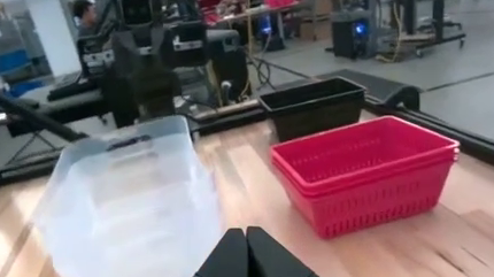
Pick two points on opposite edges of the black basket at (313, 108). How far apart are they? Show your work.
Physical span: about 15.7 cm
Edge pixels: (271, 118), (365, 94)
Span in pixels = sqrt((365 - 271)^2 + (118 - 94)^2) = 97 px
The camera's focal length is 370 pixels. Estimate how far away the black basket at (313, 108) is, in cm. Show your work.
Depth = focal length * physical span / span in pixels = 370 * 15.7 / 97 = 59.9 cm
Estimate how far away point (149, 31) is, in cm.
51.7
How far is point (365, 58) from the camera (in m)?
4.211
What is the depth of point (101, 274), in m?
0.277
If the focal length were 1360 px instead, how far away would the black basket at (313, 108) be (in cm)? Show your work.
Depth = focal length * physical span / span in pixels = 1360 * 15.7 / 97 = 220.1 cm
